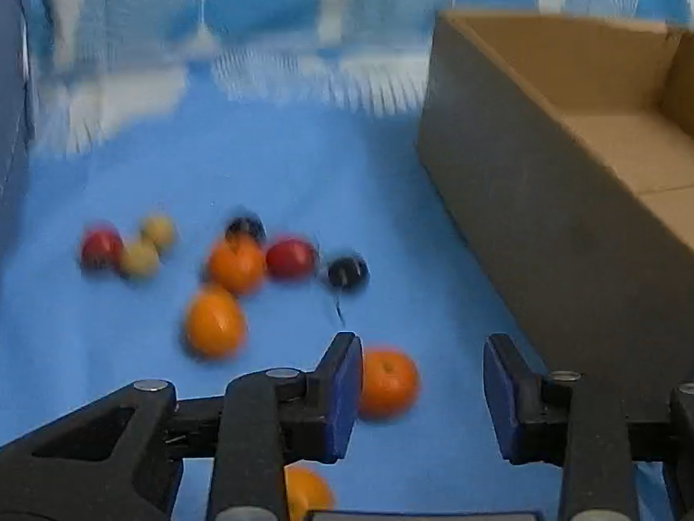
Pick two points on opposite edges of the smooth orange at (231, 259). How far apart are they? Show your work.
Actual size ≈ 3.8 cm
Edge pixels: (212, 248), (264, 279)
Size in the image = √((264 - 212)² + (279 - 248)²) = 61 px
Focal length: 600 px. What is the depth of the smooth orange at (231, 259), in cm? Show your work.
Depth = focal length × actual size / size in the image = 600 × 3.8 / 61 = 37.4 cm
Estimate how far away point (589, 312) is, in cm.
31.9
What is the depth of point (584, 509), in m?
0.06
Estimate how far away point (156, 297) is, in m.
0.36
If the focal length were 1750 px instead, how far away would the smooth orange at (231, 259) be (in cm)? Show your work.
Depth = focal length × actual size / size in the image = 1750 × 3.8 / 61 = 109.0 cm
